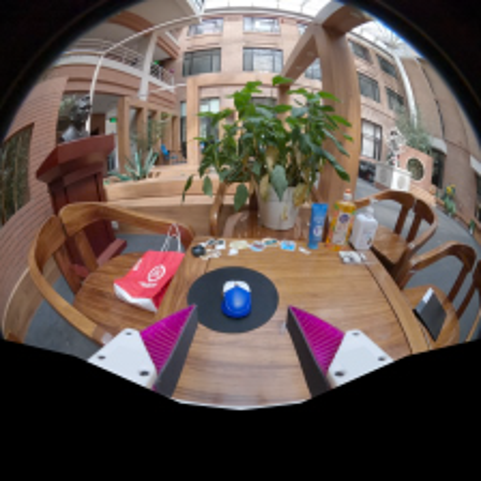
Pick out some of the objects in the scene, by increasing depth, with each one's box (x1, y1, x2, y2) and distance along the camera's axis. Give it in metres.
1. blue computer mouse: [221, 281, 251, 318], 0.372 m
2. round black mouse pad: [187, 266, 279, 333], 0.436 m
3. white pump bottle: [350, 200, 378, 251], 0.559 m
4. blue tube: [307, 204, 329, 249], 0.560 m
5. orange liquid bottle: [326, 189, 356, 251], 0.567 m
6. red paper bag: [114, 225, 185, 311], 0.612 m
7. small sticker: [251, 240, 266, 251], 0.633 m
8. small sticker: [281, 240, 296, 251], 0.635 m
9. green potted plant: [195, 82, 350, 230], 0.874 m
10. wooden chair: [210, 183, 309, 240], 1.268 m

